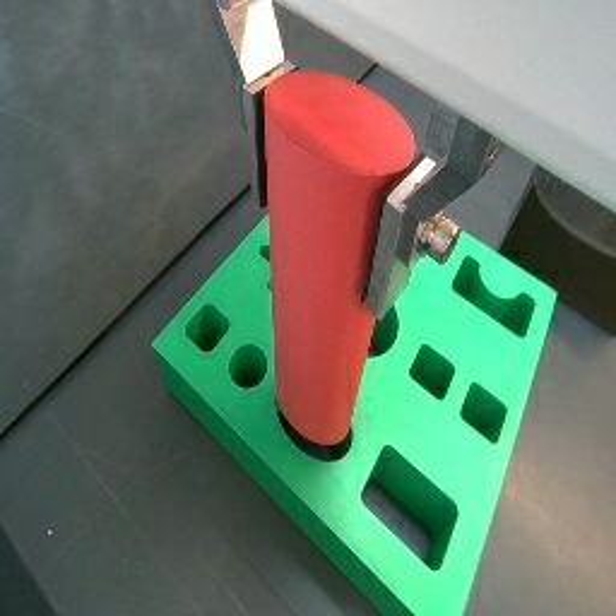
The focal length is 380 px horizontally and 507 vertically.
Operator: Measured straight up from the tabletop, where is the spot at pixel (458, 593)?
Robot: approx. 5cm
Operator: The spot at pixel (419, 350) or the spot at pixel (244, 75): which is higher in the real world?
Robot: the spot at pixel (244, 75)
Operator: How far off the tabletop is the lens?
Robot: approx. 28cm
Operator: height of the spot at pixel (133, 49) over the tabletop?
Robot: approx. 12cm
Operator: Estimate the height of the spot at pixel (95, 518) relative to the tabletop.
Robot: approx. 0cm
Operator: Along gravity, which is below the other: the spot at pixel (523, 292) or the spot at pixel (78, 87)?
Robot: the spot at pixel (523, 292)
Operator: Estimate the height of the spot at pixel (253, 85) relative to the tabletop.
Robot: approx. 21cm
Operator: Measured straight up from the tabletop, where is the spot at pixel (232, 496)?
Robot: approx. 0cm
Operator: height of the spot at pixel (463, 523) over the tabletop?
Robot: approx. 5cm
